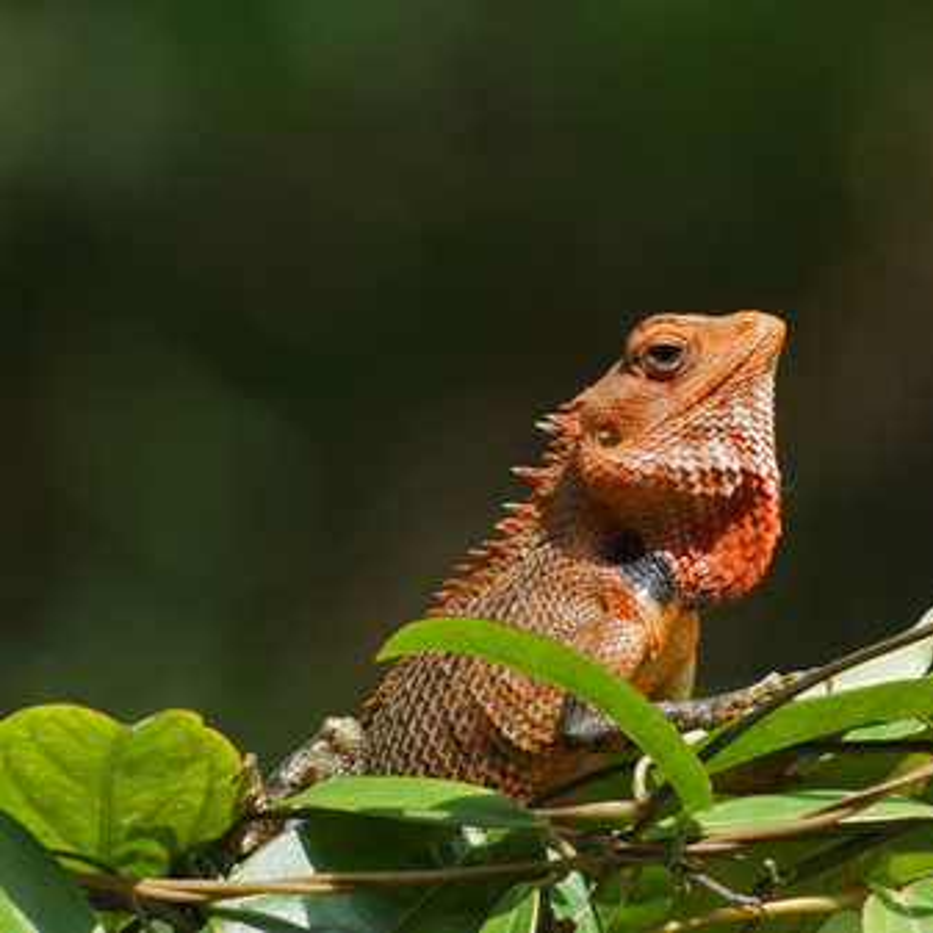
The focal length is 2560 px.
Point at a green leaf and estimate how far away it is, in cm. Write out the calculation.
Location: (568, 679)
Edges: (430, 618), (710, 779)
Size in pixels = sqrt((710 - 430)**2 + (779 - 618)**2) = 323 px
Real size ~ 4.6 cm
Depth = focal length * real size / size in pixels = 2560 * 4.6 / 323 = 36.5 cm
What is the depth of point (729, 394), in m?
0.520
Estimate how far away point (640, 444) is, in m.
0.512
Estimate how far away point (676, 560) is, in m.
0.508
